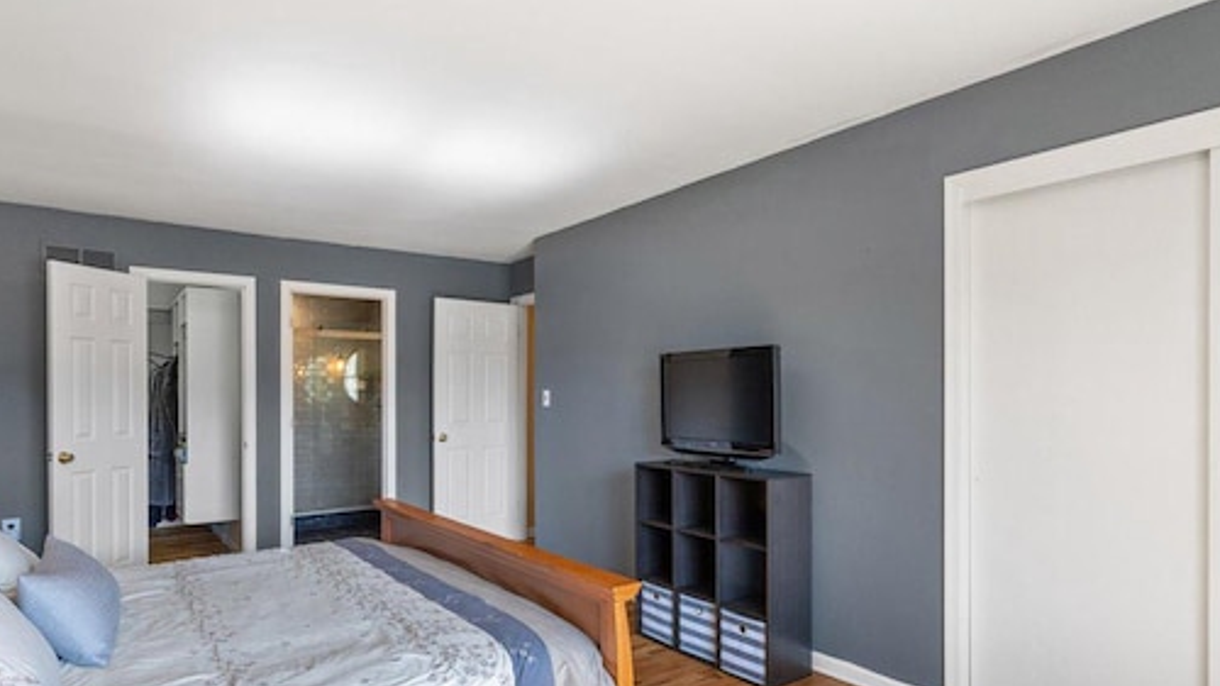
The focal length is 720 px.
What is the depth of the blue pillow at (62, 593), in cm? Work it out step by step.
Opposite edges: (69, 541), (69, 663)
Actual size ~ 30.2 cm
Size in the image = 663 - 541 = 122 px
Distance = focal length * actual size / size in the image = 720 * 30.2 / 122 = 178.2 cm
